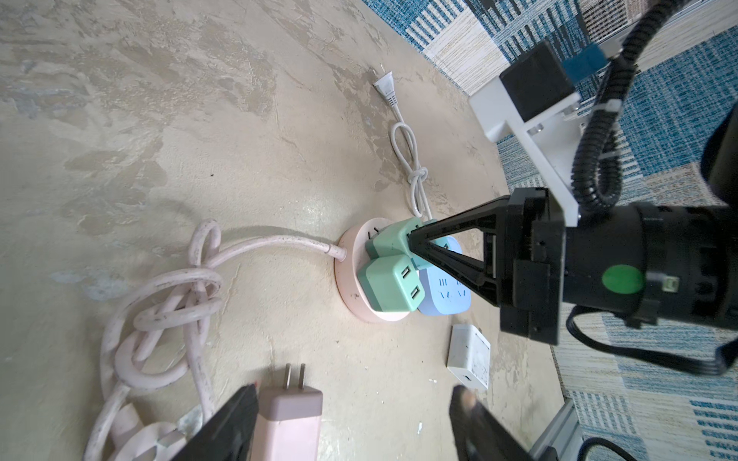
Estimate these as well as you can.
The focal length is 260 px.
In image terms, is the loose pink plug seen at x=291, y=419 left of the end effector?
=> yes
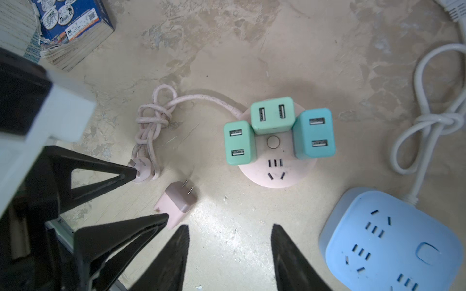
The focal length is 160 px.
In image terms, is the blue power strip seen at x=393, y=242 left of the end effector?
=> no
